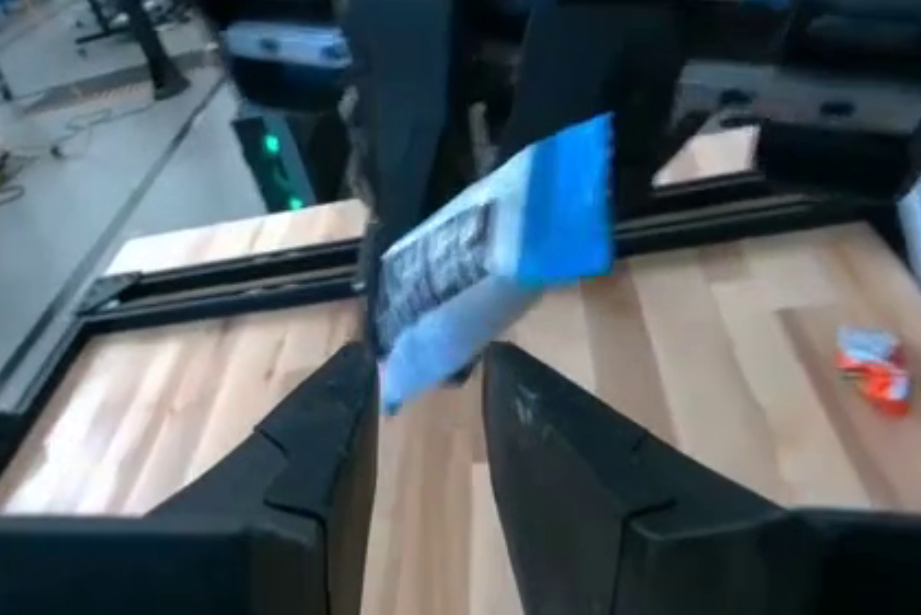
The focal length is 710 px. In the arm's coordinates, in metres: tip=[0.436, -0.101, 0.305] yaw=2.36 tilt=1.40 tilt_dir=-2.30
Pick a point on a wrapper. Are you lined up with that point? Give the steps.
Wrapper: pixel (497, 259)
Going straight down, the gripper lands: below the picture
Error right in the picture ≈ 0.013 m
Error up in the picture ≈ 0.006 m
Picture right, in the arm's axes = (cos(yaw), sin(yaw)) = (cos(2.36), sin(2.36)) = (-0.710, 0.704)
Picture up, in the arm's axes = (-sin(yaw), cos(yaw)) = (-0.704, -0.710)
Move = error right × picture right + error up × picture up = 0.013 × (-0.710, 0.704) + 0.006 × (-0.704, -0.710) = (-0.013, 0.005) m
Goal = tip + move = (0.436, -0.101) + (-0.013, 0.005) = (0.423, -0.096) m
Length of the move = √((-0.013)² + 0.005²) = 0.014 m
Lined up (within 0.02 m)? 0.014 < 0.02, so yes
